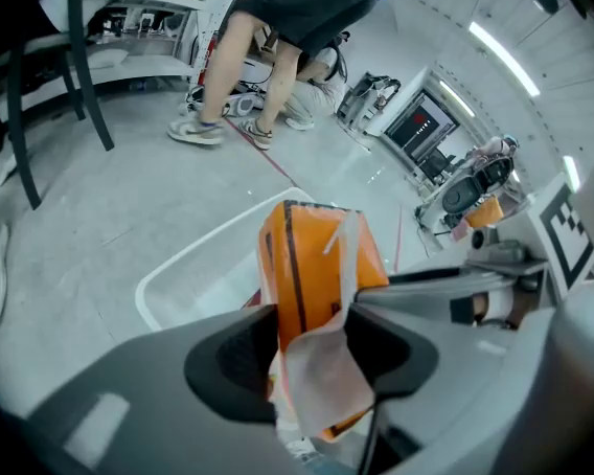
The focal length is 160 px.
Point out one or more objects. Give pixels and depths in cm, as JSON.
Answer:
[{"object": "basket", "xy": [179, 272], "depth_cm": 19.1}, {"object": "packet", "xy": [311, 264], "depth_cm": 10.8}]

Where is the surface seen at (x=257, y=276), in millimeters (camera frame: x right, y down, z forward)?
(-105, 105, 414)

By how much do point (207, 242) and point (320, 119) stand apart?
2.27m

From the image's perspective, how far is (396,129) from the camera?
4.77 m

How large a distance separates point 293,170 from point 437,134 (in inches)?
266.47

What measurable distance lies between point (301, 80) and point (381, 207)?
1114 mm

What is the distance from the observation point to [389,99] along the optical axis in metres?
2.47

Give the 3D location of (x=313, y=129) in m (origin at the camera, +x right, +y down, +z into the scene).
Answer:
(0.146, -1.070, 1.356)

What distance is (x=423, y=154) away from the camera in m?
4.42

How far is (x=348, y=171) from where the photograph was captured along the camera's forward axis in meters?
1.17

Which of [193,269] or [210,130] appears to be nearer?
[193,269]

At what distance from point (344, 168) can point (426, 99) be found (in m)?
6.59

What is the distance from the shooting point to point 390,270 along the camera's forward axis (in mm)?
742

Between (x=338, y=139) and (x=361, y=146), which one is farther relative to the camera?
(x=361, y=146)

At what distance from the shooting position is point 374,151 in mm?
2501

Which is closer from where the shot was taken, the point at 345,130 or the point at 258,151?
the point at 258,151

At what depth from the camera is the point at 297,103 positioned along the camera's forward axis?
3.099ft

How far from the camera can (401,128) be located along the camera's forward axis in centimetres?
467.9
